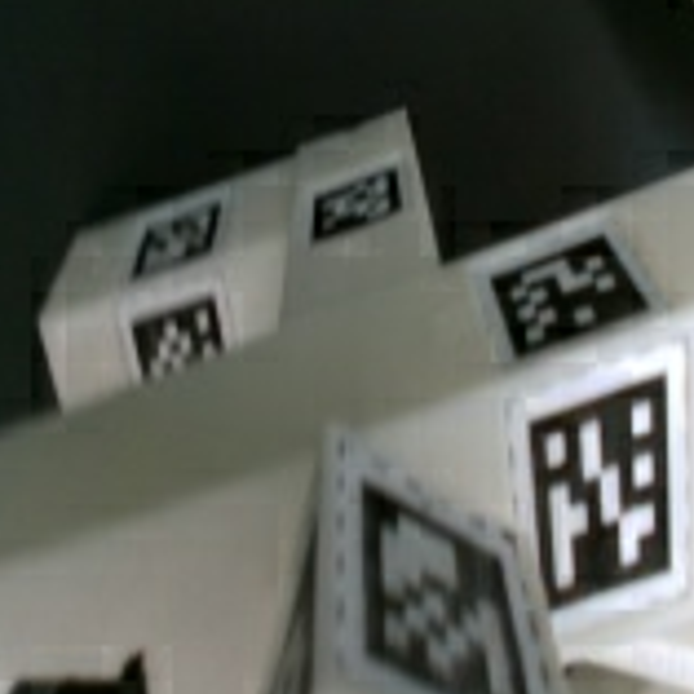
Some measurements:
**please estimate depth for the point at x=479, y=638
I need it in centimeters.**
7.8 centimeters.

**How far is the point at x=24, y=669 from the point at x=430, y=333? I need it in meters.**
0.065 meters.

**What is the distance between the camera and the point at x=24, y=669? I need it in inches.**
4.1 inches.

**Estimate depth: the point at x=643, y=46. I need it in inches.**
7.1 inches.

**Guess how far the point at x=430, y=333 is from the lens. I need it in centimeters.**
10.8 centimeters.

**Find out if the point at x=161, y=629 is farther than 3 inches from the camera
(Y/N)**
Y.

